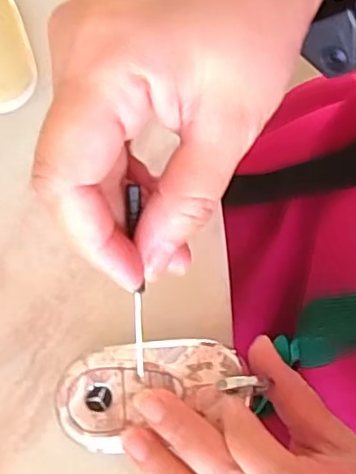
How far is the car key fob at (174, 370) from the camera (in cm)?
24.7
